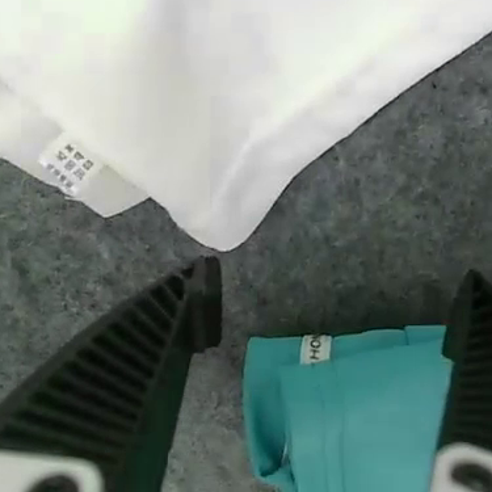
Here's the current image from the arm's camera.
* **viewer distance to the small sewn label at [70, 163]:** 7.2in.
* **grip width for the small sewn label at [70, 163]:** 0.6in.
